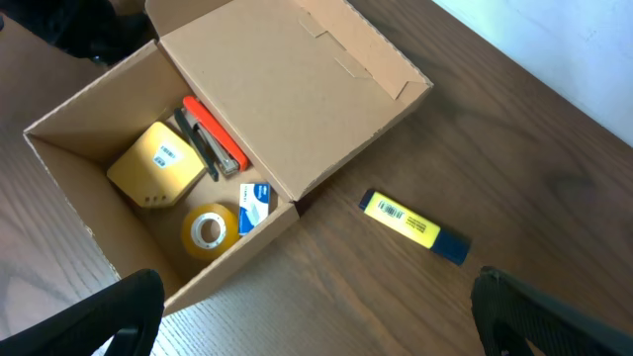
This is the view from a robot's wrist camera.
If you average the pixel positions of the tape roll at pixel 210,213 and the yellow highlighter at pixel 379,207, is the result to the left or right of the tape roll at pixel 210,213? Right
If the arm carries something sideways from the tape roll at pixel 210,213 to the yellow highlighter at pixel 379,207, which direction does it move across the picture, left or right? Right
